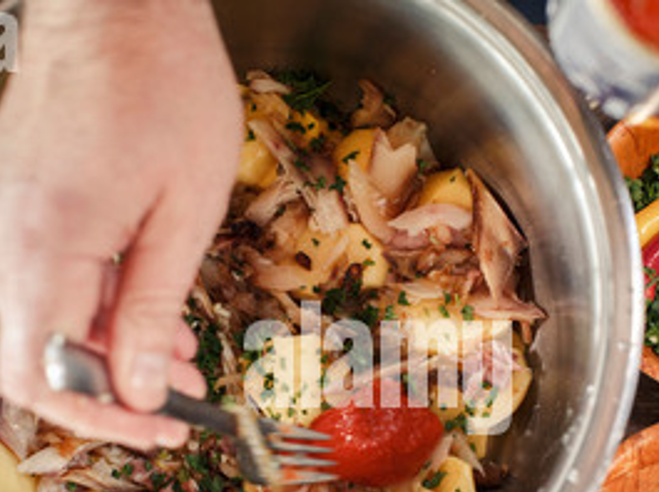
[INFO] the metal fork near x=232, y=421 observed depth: 47 cm
